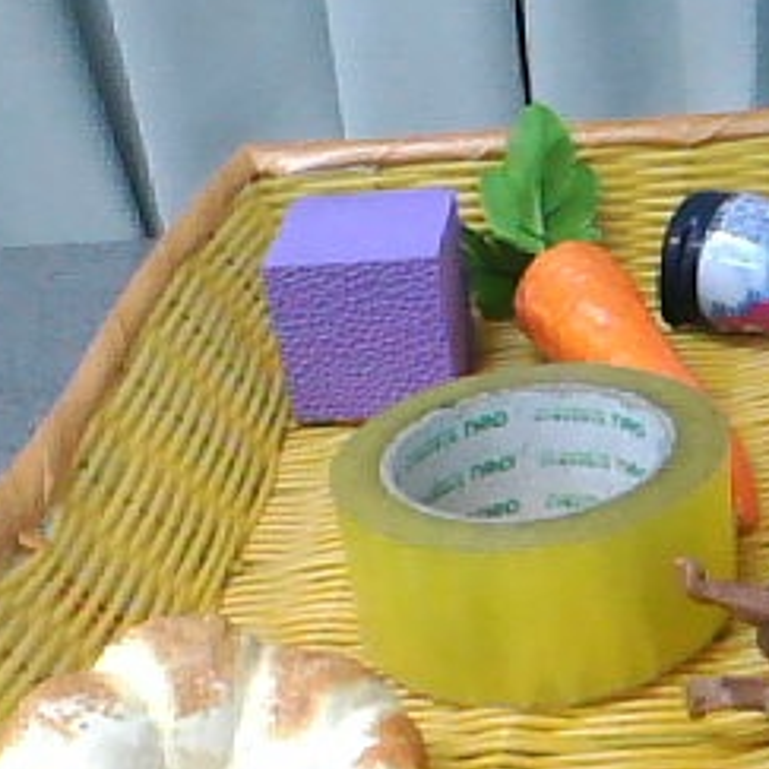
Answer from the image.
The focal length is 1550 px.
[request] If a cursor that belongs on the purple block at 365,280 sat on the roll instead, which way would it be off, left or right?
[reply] Right
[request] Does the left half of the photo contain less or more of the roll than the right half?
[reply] Less
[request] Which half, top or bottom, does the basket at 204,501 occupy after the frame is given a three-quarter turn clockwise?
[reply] Bottom
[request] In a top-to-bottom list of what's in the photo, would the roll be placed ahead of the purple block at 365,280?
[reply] No
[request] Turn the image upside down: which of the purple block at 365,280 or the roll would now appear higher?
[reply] The roll
